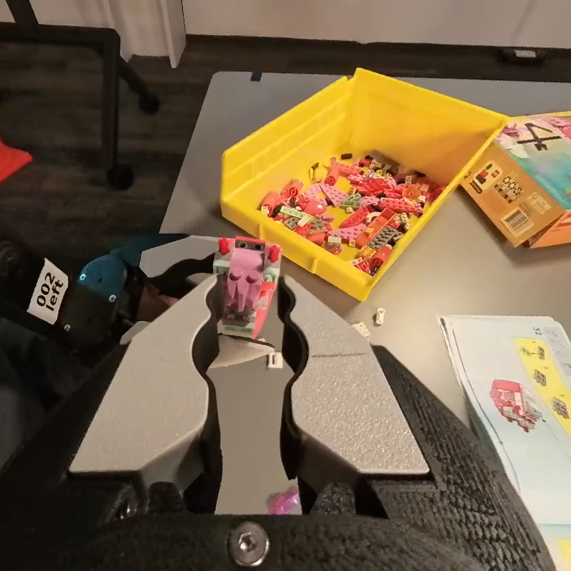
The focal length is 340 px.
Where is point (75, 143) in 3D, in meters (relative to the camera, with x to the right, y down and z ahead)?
(-1.119, -0.745, 1.729)

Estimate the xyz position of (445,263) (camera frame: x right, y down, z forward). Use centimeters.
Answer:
(19.1, -2.5, 43.9)

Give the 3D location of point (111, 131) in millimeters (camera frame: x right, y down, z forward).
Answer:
(-747, -649, 1409)

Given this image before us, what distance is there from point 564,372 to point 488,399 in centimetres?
9.2

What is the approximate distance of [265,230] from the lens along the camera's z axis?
1.282 feet

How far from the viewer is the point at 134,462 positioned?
0.060 metres

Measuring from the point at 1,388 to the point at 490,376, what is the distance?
44.3 centimetres

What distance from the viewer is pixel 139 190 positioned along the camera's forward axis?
5.029ft

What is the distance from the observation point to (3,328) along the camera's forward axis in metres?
0.293

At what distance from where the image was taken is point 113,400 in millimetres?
73

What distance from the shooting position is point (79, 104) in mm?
1961

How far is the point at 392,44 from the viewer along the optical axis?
2690mm

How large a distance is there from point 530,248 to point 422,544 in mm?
501

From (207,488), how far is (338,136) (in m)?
0.513

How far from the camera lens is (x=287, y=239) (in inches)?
14.78

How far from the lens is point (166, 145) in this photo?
1767 mm
